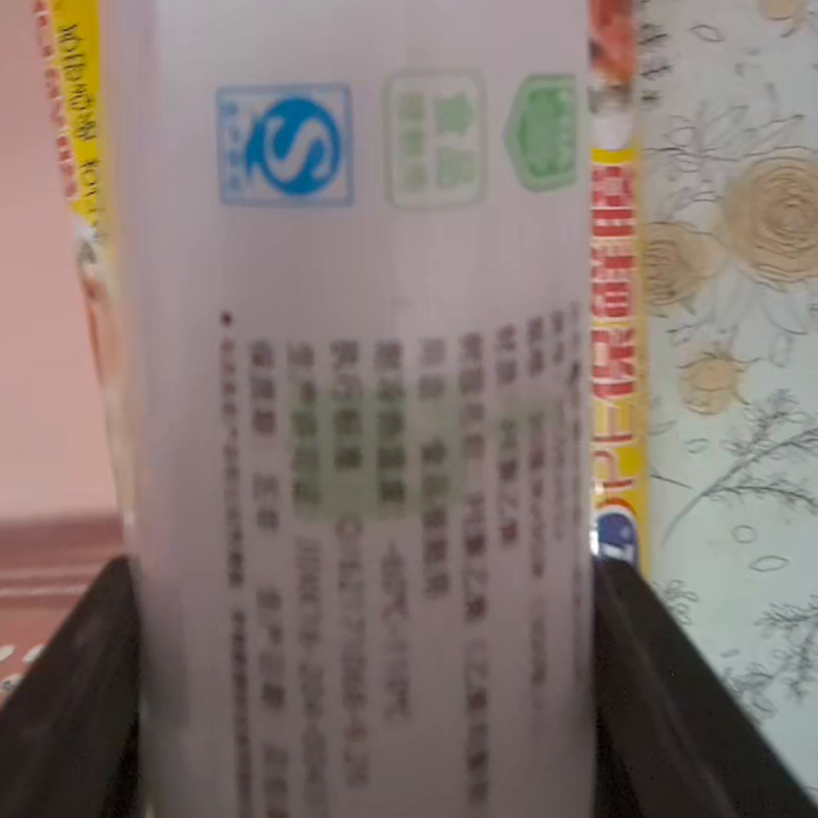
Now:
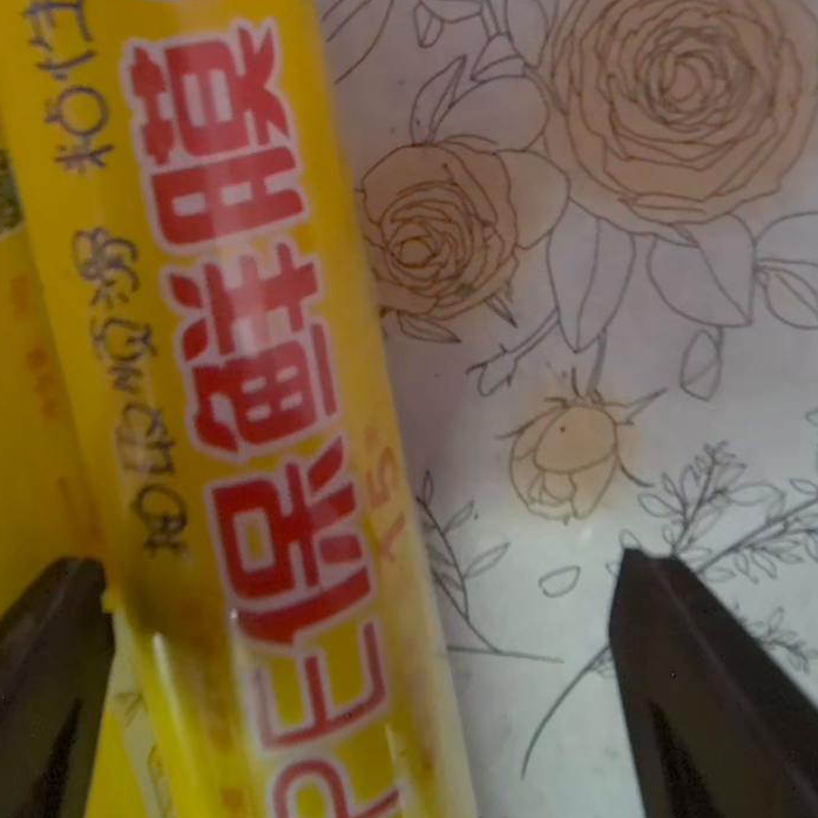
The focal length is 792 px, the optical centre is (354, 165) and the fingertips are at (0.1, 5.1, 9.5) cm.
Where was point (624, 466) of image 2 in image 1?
[737, 392]
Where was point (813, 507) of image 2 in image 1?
out of view
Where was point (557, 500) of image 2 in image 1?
[701, 404]
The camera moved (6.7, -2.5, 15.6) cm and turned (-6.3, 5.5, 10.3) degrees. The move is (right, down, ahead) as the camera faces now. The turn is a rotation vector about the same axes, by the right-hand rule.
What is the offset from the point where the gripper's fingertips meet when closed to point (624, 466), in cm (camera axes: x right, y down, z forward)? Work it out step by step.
In image 1: (737, 392)
Lens distortion: small
Without the rotation = (737, 392) rotated by (6.3, -5.5, -10.3) degrees = (665, 233)
Disparity in y = 233 − 466 = -233 px
Pixels from centre = 233 − 165 = 68 px
Depth = (focal length × move down − pixels from centre × move ahead) / disparity = (792 × (-2.5) − 68 × 15.6) / (-233) = (-1980 − 1060.8) / (-233) = -3040.8 / (-233) = 13.1 cm
Right of the camera ≈ 4.5 cm
Down from the camera ≈ 4.6 cm
From the fingertips = (right, down, depth) − fingertips = (4.5, 4.6, 13.1) − (0.1, 5.1, 9.5) = (4.4, -0.5, 3.6) cm
Would the fingertips close on that exact spot? no
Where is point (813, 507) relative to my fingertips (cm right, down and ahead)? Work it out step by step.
In image 1: out of view, so can't triangulate
Estimated depth ≈ 12.3 cm
Right of the camera ≈ 7.2 cm
Down from the camera ≈ 5.0 cm
From the fingertips = (right, down, depth) − fingertips = (7.2, 5.0, 12.3) − (0.1, 5.1, 9.5) = (7.1, -0.1, 2.8) cm
Would the fingertips close on that exact spot? no
